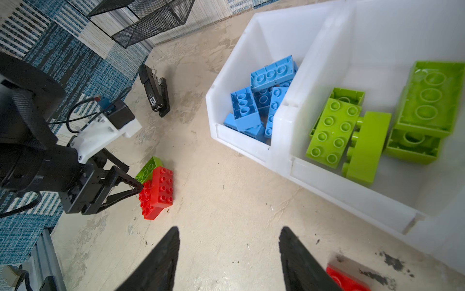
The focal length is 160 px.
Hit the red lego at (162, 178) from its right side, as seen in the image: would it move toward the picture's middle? no
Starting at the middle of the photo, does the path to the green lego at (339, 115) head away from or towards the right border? towards
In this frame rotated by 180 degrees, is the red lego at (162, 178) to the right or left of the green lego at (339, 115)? right
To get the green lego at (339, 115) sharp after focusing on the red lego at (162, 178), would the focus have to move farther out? no
